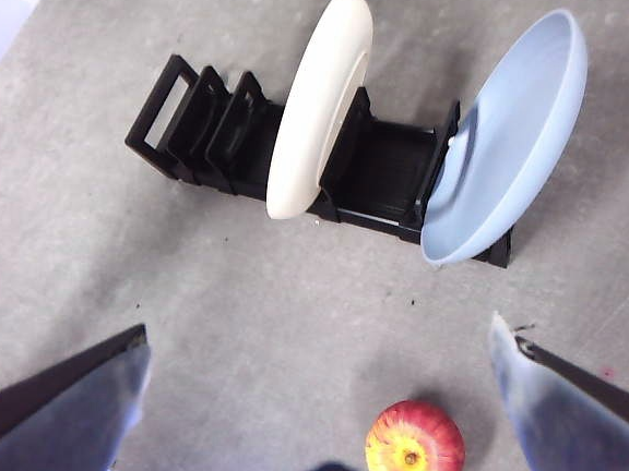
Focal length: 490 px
- Depth ordering question: the spot at pixel (102, 233) in front of the rack located at (377, 174) relative to the camera?
- no
- Find the apple and give the pixel.
- (414, 450)
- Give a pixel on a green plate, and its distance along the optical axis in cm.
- There isn't a green plate in this view.
- I'm wondering how far the spot at pixel (54, 36) is from the spot at pixel (270, 237). Use cm. Use a full sentence.
- The actual distance between the spot at pixel (270, 237) and the spot at pixel (54, 36) is close to 54.0 centimetres.
- Could you estimate how far the spot at pixel (379, 397) is from the camera? Use cm. Use a full sentence.
- The photo places the spot at pixel (379, 397) at a depth of 42.3 centimetres.
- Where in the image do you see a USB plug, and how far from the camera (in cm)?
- There isn't a USB plug in this view.
